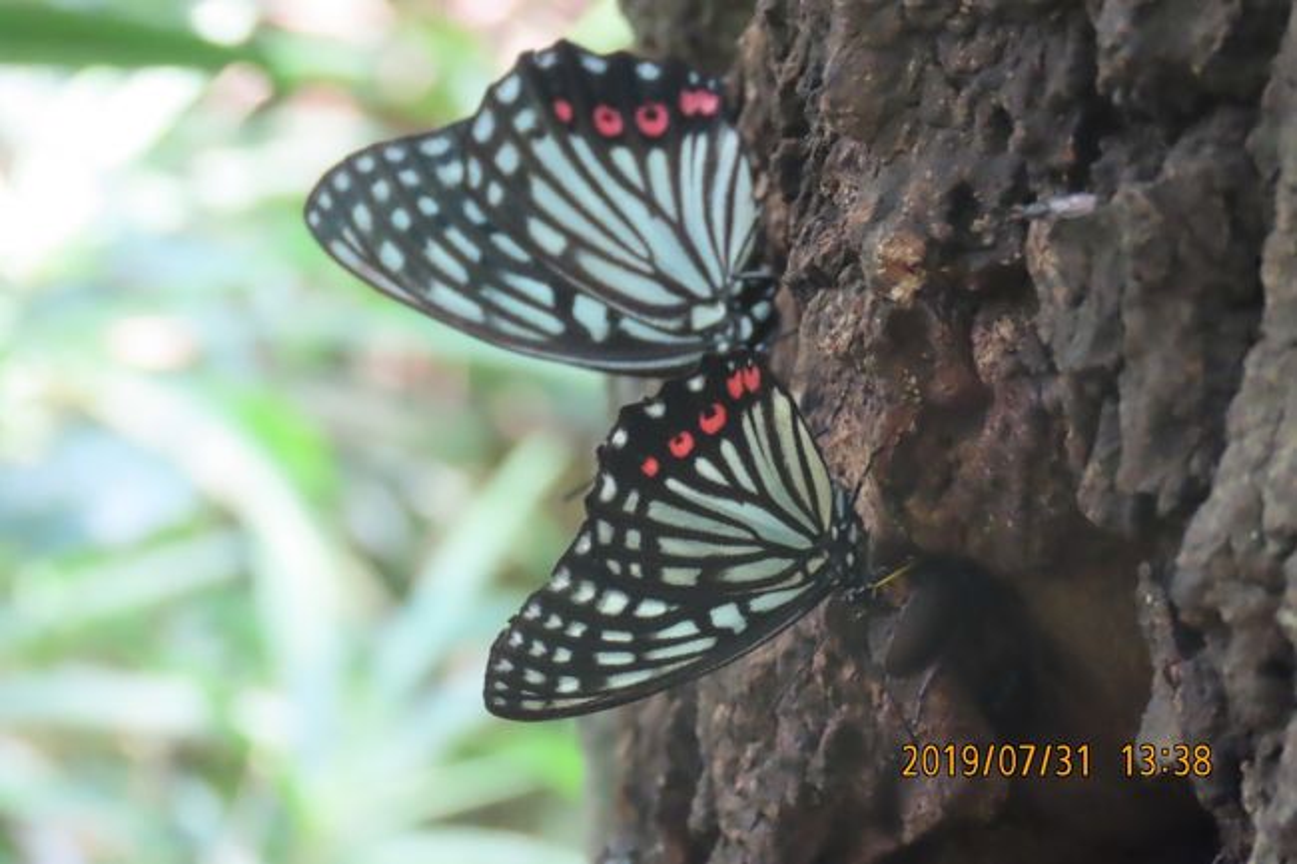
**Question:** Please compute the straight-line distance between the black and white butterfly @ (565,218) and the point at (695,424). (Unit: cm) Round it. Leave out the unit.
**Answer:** 5

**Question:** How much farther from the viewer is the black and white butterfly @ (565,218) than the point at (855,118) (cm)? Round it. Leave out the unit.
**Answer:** 5

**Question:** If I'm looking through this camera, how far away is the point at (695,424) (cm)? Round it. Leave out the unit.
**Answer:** 19

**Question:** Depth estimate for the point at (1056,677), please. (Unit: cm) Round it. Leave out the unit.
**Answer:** 18

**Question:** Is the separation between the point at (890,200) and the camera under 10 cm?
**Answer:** nope

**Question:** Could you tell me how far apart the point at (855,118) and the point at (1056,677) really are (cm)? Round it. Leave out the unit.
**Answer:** 5

